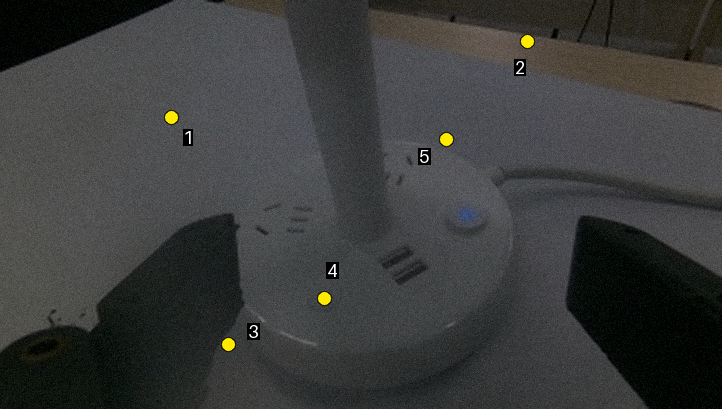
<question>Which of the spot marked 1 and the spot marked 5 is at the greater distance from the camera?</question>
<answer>the spot marked 1</answer>
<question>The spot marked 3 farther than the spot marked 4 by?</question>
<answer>1.0 inches</answer>
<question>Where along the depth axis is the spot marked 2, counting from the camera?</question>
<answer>15.3 inches</answer>
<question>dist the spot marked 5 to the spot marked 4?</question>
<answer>5.8 inches</answer>
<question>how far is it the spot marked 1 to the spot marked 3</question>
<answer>8.3 inches</answer>
